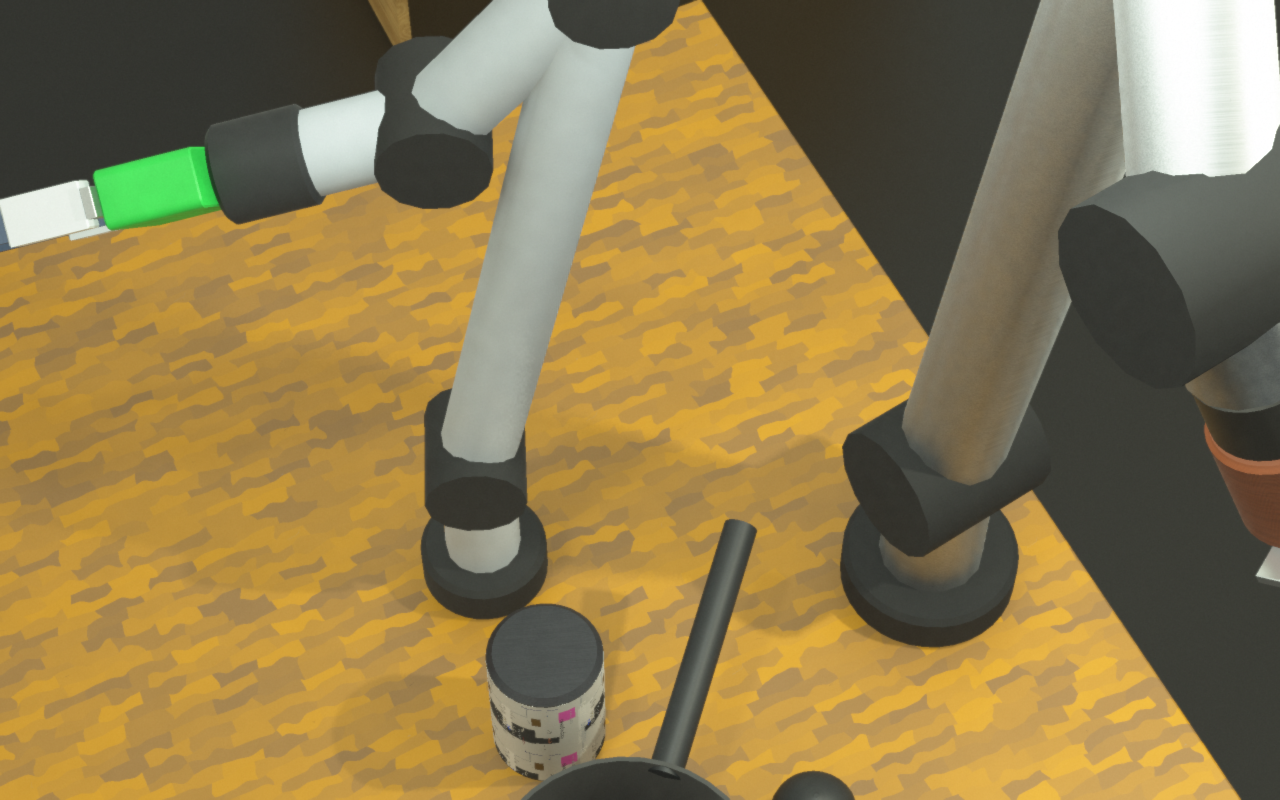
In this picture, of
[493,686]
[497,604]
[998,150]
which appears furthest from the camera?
[497,604]

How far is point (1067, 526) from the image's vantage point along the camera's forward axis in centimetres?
276.6

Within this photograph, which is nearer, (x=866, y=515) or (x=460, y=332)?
(x=866, y=515)

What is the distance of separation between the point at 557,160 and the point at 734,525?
0.352 m

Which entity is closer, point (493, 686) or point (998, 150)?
point (998, 150)

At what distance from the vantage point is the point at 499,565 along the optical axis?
5.809 feet

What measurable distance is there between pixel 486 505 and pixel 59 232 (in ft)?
1.217

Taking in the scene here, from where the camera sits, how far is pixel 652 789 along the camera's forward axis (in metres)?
1.652

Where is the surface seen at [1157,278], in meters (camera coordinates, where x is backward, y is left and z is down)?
(-1.119, -0.219, -0.051)

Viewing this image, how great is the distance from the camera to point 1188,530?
2.763m

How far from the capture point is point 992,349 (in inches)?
59.18

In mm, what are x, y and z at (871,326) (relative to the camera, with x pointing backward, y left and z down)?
(-1932, -169, -54)

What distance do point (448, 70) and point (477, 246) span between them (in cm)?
57.1

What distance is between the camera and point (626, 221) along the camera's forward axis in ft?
6.522

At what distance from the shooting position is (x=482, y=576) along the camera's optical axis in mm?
1771

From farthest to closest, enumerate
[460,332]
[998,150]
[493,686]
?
[460,332] → [493,686] → [998,150]

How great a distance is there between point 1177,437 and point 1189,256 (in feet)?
5.759

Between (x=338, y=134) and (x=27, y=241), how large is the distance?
0.177 metres

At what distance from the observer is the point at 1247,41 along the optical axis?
1.135m

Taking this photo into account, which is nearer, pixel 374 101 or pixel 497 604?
pixel 374 101

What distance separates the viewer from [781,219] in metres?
1.989

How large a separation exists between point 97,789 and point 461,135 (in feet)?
1.828

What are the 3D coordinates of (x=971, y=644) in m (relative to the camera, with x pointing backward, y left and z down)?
(-1.781, -0.223, 0.165)
